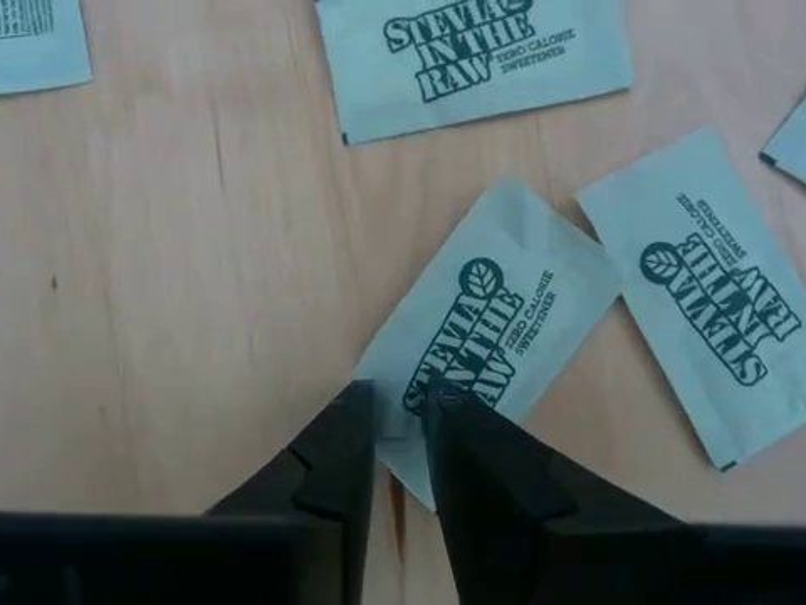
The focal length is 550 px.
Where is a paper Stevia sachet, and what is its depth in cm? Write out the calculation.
Location: (499, 311)
Edge pixels: (382, 461), (568, 222)
Apparent size = sqrt((568 - 382)**2 + (461 - 222)**2) = 303 px
Physical size ~ 4.9 cm
Depth = focal length * physical size / apparent size = 550 * 4.9 / 303 = 8.9 cm
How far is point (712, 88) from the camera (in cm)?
9.5
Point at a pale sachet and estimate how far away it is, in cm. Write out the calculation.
Location: (759, 372)
Edge pixels: (646, 158), (794, 430)
Apparent size = sqrt((794 - 646)**2 + (430 - 158)**2) = 310 px
Physical size ~ 5.1 cm
Depth = focal length * physical size / apparent size = 550 * 5.1 / 310 = 9.0 cm
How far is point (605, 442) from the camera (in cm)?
8.6
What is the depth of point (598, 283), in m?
0.087
